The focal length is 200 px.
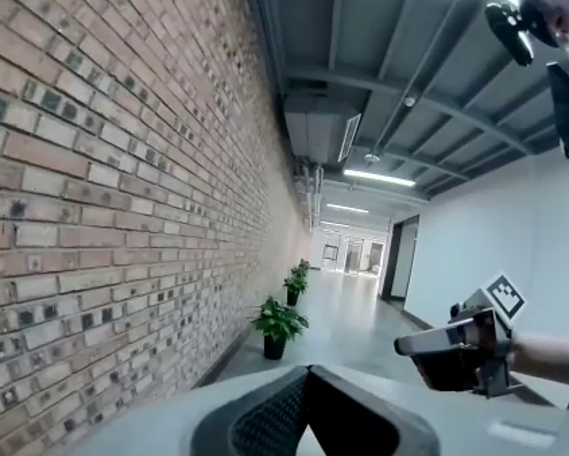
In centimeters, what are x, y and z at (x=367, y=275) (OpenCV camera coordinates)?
(166.7, 93.3, 380.3)

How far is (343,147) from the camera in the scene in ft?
8.196

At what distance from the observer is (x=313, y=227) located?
4092 mm

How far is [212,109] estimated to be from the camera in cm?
104.2

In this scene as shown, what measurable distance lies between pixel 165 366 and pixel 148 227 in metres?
0.667

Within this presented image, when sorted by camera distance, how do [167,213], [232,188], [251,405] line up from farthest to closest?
[232,188] > [167,213] > [251,405]

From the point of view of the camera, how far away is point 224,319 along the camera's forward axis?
1.537 meters

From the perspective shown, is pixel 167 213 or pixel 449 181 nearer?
pixel 167 213

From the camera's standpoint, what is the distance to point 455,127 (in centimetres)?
190.3

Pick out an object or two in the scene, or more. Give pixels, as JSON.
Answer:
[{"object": "brick wall", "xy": [51, 198]}]

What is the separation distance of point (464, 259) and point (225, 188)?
332.0 centimetres

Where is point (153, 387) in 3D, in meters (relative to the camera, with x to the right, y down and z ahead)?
(-0.631, 0.690, 0.681)

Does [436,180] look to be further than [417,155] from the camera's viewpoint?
Yes

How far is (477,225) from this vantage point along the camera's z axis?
7.423 feet

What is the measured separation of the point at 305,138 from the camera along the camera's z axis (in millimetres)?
2465

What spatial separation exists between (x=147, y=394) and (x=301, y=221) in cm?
397.3

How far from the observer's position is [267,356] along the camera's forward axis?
5.859 ft

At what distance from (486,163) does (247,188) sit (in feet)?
10.858
